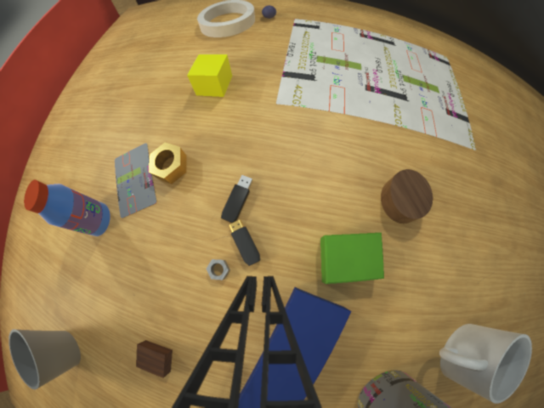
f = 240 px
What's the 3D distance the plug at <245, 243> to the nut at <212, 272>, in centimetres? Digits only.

4.4

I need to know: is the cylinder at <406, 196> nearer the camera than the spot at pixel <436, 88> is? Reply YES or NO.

YES.

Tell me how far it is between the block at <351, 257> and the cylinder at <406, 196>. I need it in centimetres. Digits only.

8.5

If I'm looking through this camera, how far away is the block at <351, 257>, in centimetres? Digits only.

19.9

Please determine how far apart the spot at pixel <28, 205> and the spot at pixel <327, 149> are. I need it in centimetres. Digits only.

31.7

